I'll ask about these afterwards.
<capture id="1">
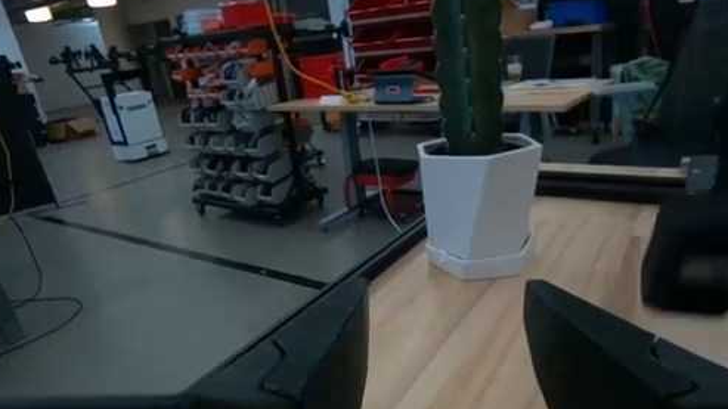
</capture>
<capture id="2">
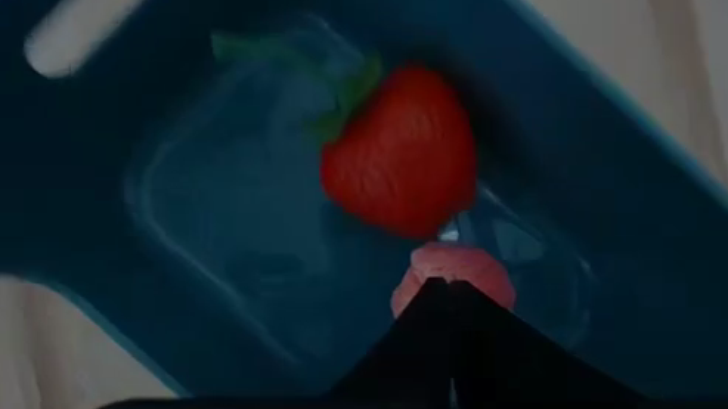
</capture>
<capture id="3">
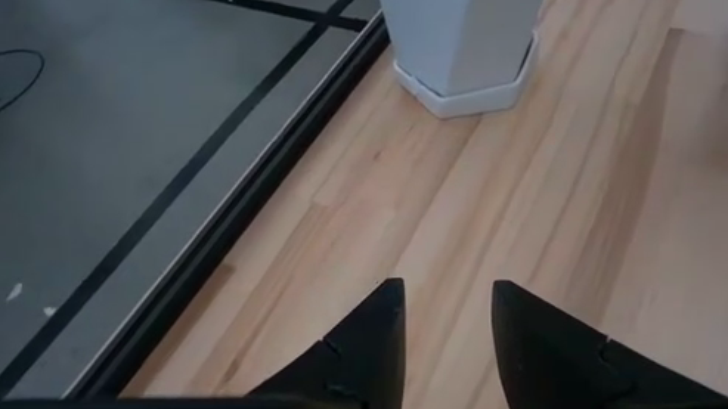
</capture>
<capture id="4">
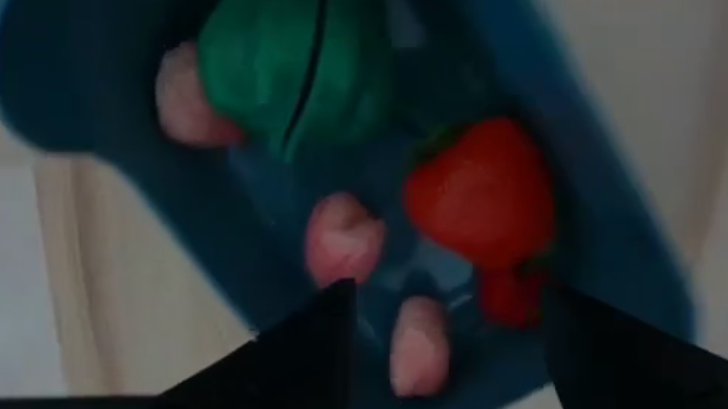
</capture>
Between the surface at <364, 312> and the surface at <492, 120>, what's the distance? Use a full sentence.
The estimated distance from the surface at <492, 120> to the surface at <364, 312> is 0.3 feet.

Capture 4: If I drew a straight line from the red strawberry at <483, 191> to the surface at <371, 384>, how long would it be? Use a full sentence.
The Euclidean distance from the red strawberry at <483, 191> to the surface at <371, 384> measures 0.3 feet.

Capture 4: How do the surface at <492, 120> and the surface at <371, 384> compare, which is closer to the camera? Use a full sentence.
Comparing how far the surface at <492, 120> and the surface at <371, 384> are from the camera, the nearer is the surface at <492, 120>.

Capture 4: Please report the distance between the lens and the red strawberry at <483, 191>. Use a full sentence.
The red strawberry at <483, 191> lies at roughly 0.4 feet from the camera.

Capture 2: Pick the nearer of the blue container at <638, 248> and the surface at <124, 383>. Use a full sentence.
Comparing the blue container at <638, 248> and the surface at <124, 383>, the smaller distance from the camera belongs to the blue container at <638, 248>.

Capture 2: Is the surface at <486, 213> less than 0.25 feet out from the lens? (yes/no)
no

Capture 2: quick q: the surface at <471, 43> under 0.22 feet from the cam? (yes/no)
no

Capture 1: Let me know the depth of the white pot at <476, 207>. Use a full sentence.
In camera coordinates, the white pot at <476, 207> has a depth of 1.6 feet.

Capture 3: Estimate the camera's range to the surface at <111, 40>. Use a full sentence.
The camera is separated from the surface at <111, 40> by 7.9 feet.

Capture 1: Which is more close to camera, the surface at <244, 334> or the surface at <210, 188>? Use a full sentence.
The nearer to the camera, of the surface at <244, 334> and the surface at <210, 188>, is the surface at <244, 334>.

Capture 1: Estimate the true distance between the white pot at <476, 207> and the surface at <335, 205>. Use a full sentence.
The Euclidean distance from the white pot at <476, 207> to the surface at <335, 205> measures 10.1 feet.

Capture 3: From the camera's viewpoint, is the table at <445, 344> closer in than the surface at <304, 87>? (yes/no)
yes

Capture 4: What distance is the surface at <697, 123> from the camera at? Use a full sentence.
The range from the camera to the surface at <697, 123> is 0.5 feet.

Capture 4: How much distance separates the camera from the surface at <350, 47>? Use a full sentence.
Seen from the camera, the surface at <350, 47> lies at a depth of 0.4 feet.

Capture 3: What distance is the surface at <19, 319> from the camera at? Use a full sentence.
The camera sees the surface at <19, 319> at a depth of 5.1 feet.

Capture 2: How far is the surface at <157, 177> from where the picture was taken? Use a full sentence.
Judging by eye, the surface at <157, 177> is 0.5 feet from the camera.

